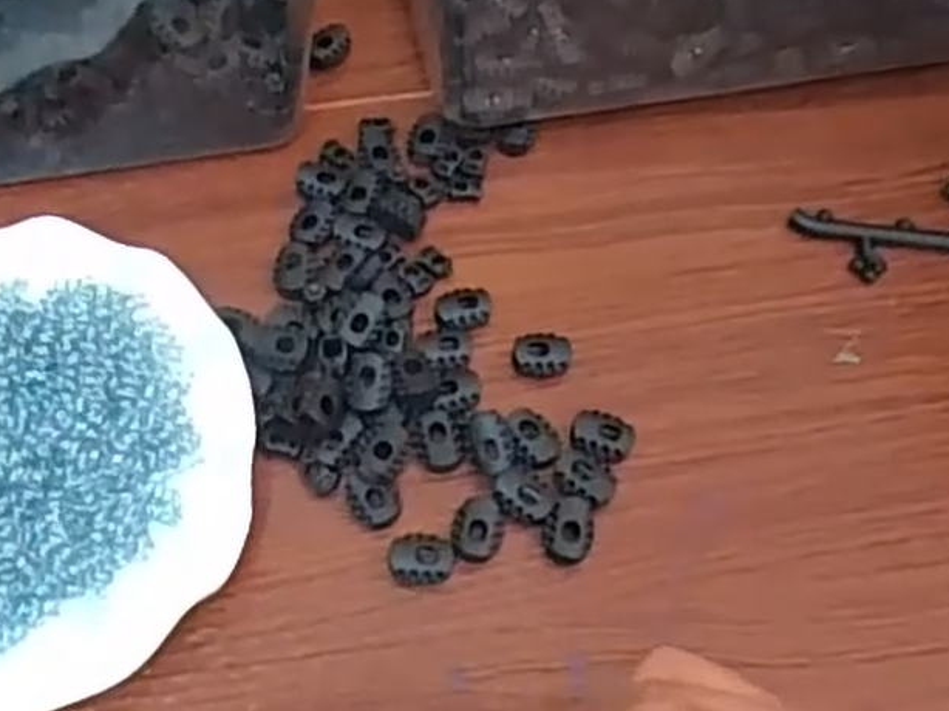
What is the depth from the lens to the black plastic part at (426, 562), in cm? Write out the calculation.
Edges: (386, 559), (457, 559)
Actual span parallel to the image plane ≈ 2.5 cm
Apparent span = 457 - 386 = 71 px
Focal length ≈ 1130 px
Distance = focal length · actual span / apparent span = 1130 · 2.5 / 71 = 39.8 cm
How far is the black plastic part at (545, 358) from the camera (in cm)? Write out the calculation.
Edges: (510, 356), (572, 356)
Actual span parallel to the image plane ≈ 2.4 cm
Apparent span = 572 - 510 = 62 px
Distance = focal length · actual span / apparent span = 1130 · 2.4 / 62 = 43.7 cm
